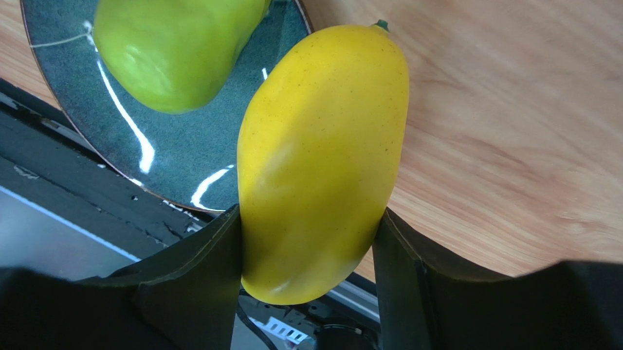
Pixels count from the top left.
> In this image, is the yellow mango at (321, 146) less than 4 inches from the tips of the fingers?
Yes
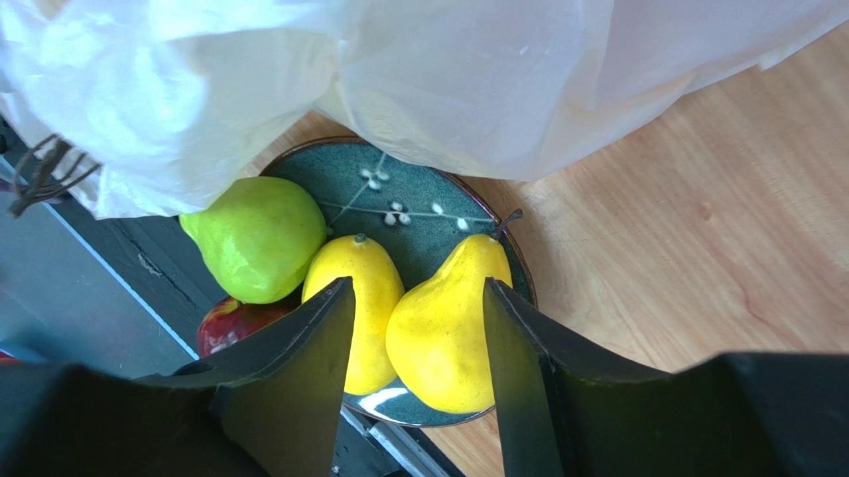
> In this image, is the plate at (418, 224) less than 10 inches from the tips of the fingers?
Yes
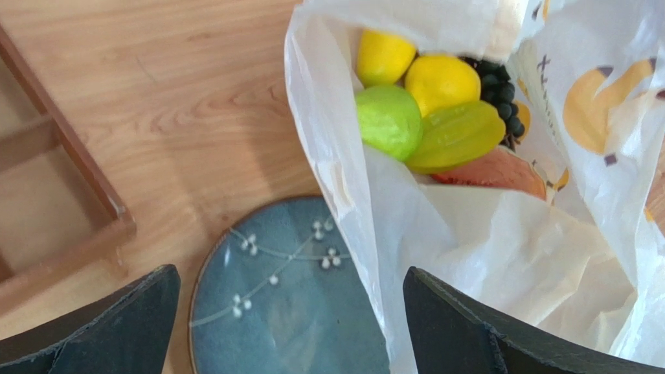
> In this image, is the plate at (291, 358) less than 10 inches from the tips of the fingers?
Yes
